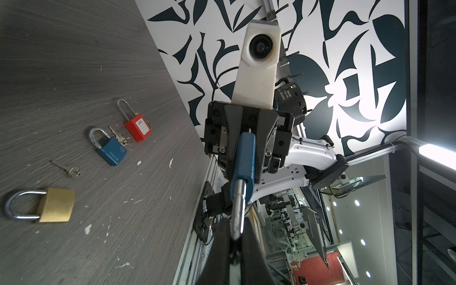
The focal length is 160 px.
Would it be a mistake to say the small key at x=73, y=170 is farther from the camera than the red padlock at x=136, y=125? yes
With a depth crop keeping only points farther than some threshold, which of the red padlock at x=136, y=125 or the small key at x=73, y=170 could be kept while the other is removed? the red padlock
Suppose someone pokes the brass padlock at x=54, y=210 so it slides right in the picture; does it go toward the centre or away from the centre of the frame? toward the centre
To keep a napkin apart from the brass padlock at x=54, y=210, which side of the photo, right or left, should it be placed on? right
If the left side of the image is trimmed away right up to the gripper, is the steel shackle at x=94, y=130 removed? yes
